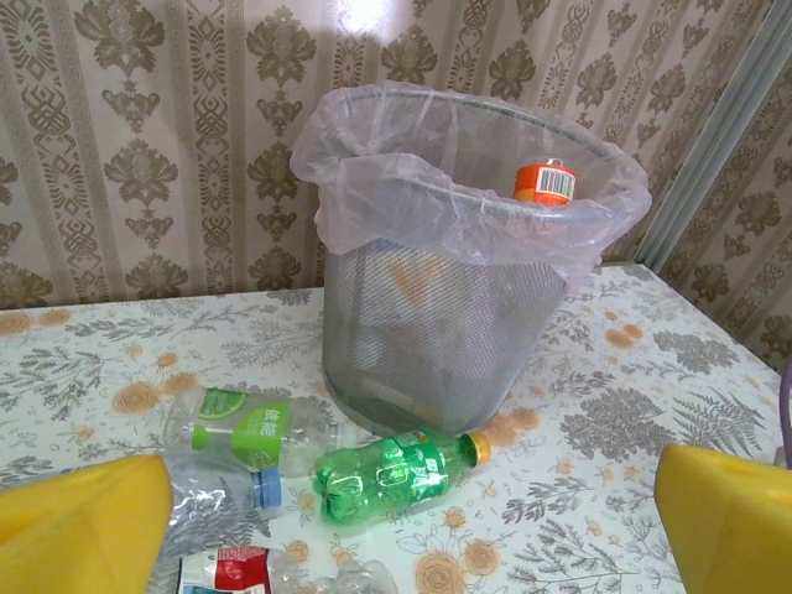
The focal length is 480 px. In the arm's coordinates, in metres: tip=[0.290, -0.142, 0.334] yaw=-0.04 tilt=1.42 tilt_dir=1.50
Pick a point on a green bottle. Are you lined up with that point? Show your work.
Green bottle: at (400, 470)
Going straight down, the gripper lands: below the image
Gap right in the image ≈ 0.042 m
Gap up in the image ≈ 0.187 m
Image right, in the arm's axes = (cos(yaw), sin(yaw)) = (cos(-0.04), sin(-0.04)) = (0.999, -0.040)
Image up, in the arm's axes = (-sin(yaw), cos(yaw)) = (0.040, 0.999)
Move = gap right × image right + gap up × image up = 0.042 × (0.999, -0.040) + 0.187 × (0.040, 0.999) = (0.049, 0.185) m
Goal = tip + move = (0.290, -0.142) + (0.049, 0.185) = (0.339, 0.043) m
Distance to move = √(0.049² + 0.185²) = 0.191 m
Lined up (within 0.02 m)? 0.191 ≥ 0.02, so no
